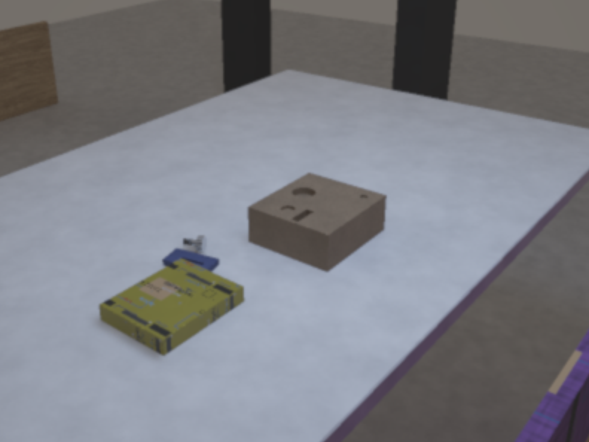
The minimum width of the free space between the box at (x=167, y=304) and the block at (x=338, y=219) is 12.4 cm.
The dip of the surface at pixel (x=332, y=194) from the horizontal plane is 0°.
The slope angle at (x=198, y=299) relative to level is 0°.
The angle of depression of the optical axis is 28°.
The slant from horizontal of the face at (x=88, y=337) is 0°.
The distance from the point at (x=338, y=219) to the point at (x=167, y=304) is 27.4 cm.
